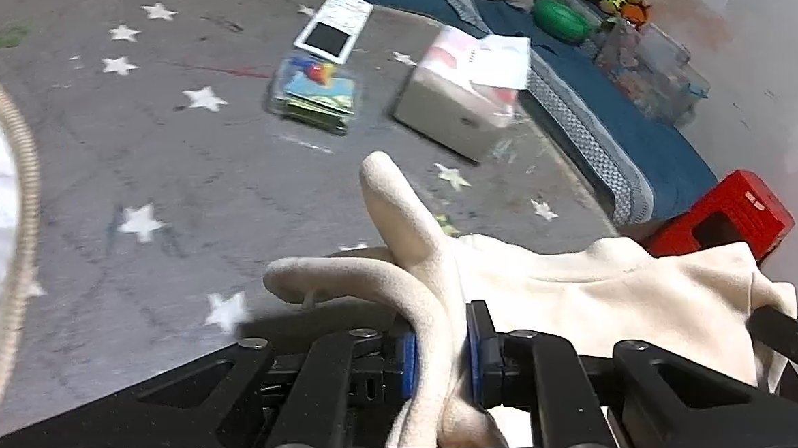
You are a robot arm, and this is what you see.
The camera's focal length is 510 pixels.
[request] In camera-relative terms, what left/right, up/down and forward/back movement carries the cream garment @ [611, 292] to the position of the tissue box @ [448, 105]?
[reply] Left: 6.8 cm, up: 11.2 cm, forward: 19.3 cm
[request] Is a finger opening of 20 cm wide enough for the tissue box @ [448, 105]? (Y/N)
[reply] Y
